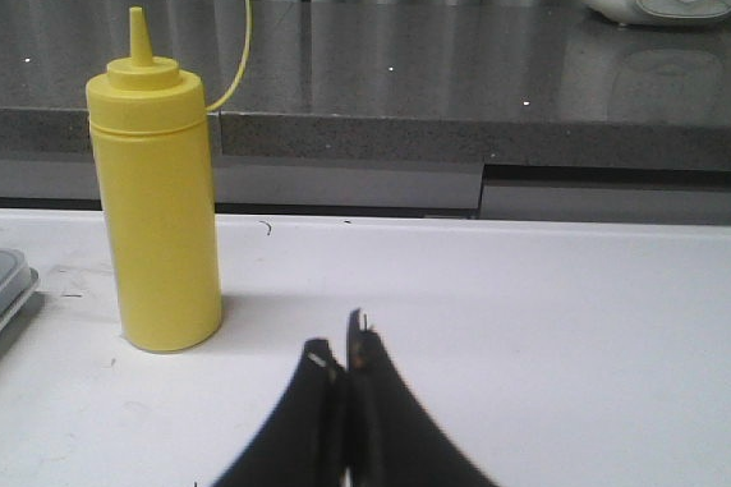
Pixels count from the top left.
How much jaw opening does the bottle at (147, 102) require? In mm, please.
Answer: Approximately 62mm
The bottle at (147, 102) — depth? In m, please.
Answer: Approximately 0.32m
